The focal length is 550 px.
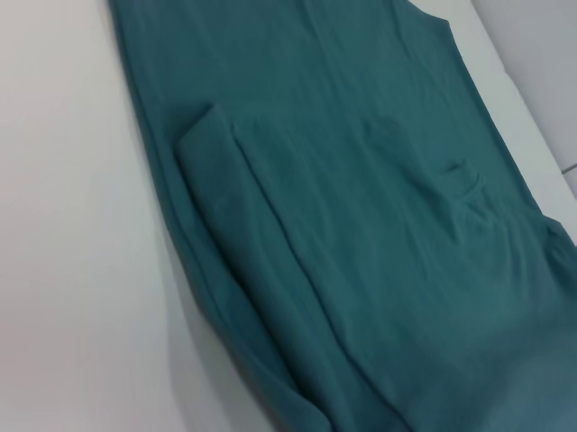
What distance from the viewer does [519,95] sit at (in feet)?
2.950

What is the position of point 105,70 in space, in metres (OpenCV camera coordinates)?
(-0.075, -0.063, 0.233)

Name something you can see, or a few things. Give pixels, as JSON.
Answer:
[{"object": "narrow folded strip", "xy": [217, 180]}]

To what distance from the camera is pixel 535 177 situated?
0.711 metres

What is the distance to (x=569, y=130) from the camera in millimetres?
870

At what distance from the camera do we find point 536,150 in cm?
79.7

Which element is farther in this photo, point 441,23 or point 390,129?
point 441,23

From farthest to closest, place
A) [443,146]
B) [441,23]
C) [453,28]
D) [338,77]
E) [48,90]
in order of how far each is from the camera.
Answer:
[453,28] > [441,23] > [443,146] > [338,77] > [48,90]

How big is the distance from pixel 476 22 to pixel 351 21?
547 mm

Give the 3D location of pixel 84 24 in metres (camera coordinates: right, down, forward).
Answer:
(-0.085, -0.084, 0.237)

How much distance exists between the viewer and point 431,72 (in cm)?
56.3

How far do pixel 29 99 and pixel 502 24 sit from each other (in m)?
0.928

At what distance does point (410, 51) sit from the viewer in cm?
54.4

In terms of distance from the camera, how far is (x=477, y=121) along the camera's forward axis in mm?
595

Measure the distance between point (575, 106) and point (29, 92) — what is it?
874 millimetres

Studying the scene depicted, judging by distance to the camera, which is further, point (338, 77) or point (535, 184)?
point (535, 184)

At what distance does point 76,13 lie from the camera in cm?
23.6

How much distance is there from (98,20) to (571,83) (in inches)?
32.83
